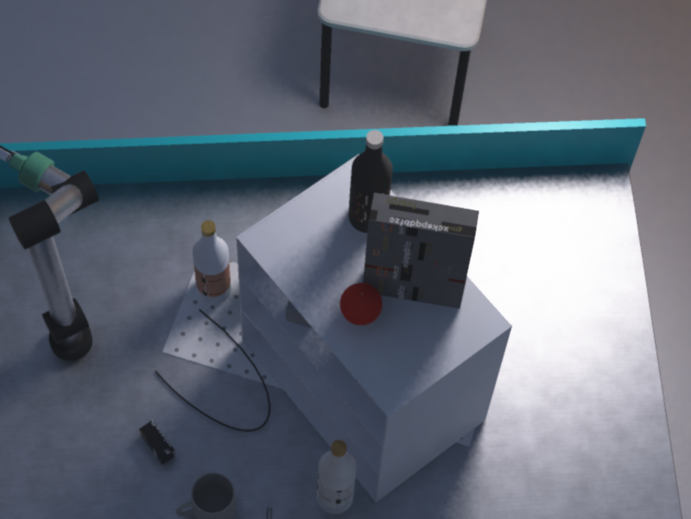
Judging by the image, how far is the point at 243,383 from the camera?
3.742 m

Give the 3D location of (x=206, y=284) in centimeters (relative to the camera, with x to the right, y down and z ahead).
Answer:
(-29.9, 5.3, 372.8)

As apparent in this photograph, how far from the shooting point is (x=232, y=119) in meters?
5.037

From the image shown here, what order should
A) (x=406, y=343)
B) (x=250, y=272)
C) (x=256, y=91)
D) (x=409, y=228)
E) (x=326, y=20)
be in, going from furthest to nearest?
(x=256, y=91) → (x=326, y=20) → (x=250, y=272) → (x=406, y=343) → (x=409, y=228)

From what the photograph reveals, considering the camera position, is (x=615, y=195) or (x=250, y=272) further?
(x=615, y=195)

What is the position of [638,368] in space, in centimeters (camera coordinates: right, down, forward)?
(63.8, 23.6, 378.7)

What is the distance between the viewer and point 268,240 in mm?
3338

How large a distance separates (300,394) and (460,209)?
835 millimetres

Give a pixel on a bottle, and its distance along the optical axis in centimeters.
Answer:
(336, 478), 344.2 centimeters

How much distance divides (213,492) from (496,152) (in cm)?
99.8

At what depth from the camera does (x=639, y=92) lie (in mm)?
5119

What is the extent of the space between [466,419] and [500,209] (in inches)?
22.41

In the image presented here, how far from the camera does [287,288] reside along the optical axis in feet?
10.808

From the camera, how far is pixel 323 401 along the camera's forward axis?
11.635 feet

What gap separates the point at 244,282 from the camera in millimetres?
3483

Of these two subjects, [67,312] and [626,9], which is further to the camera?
[626,9]

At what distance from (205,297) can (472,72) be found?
64.22 inches

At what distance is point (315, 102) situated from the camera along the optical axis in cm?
507.1
